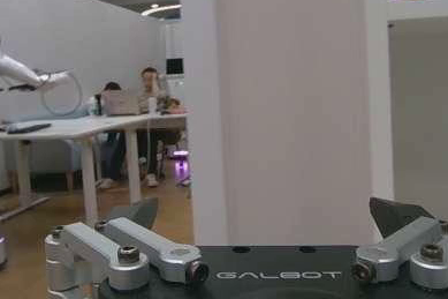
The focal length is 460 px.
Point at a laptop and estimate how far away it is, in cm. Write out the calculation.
Position in the image: (118, 102)
Endpoints: (101, 103), (137, 103)
Size in the image = 137 - 101 = 36 px
Actual size: about 35.2 cm
Depth = focal length * actual size / size in the image = 460 * 35.2 / 36 = 449.8 cm
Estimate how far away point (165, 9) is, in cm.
646.9
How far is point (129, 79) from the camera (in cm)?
634.5
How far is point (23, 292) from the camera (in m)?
2.238
